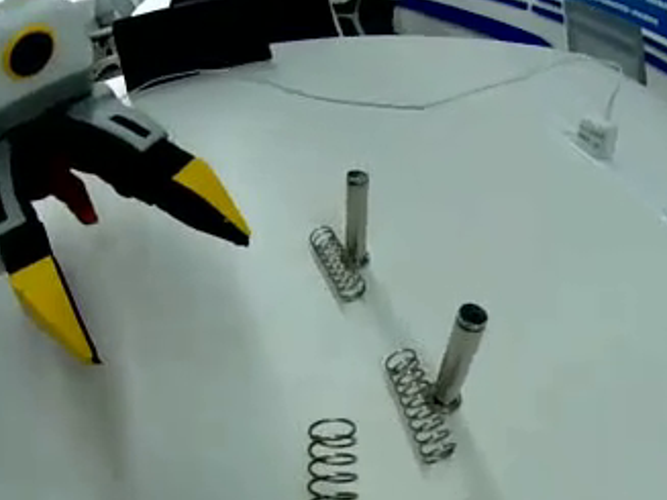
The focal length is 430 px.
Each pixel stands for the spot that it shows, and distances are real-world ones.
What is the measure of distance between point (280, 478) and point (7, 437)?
14.8 centimetres

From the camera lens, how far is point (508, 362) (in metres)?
0.196

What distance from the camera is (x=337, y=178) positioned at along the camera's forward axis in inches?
12.88

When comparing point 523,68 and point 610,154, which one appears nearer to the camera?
point 610,154

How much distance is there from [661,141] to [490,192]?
416 mm

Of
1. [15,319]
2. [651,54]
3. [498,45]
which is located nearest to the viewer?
[15,319]

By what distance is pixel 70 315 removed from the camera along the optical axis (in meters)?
0.137

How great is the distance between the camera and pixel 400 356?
0.200m

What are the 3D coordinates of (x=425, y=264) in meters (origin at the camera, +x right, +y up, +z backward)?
(0.054, -0.008, -0.251)

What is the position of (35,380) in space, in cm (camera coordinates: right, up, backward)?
(-16.3, -6.2, -18.6)

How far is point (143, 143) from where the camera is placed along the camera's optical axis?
19.2 cm

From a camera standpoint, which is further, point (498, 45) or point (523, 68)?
point (498, 45)

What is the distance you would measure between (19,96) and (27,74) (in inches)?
0.47

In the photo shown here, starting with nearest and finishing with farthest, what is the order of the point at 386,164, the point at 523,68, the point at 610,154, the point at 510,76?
the point at 386,164 → the point at 610,154 → the point at 510,76 → the point at 523,68

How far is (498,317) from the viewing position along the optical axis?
0.220 meters

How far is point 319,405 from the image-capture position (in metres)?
0.179

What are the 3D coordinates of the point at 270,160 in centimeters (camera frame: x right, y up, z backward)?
(-5.2, 7.6, -35.4)

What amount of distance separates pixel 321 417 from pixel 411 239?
0.134 m

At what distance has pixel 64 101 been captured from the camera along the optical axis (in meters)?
0.183

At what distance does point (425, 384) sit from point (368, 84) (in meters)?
0.423

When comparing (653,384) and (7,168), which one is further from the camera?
(653,384)

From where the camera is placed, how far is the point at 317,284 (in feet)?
0.780

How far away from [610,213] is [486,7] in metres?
3.095
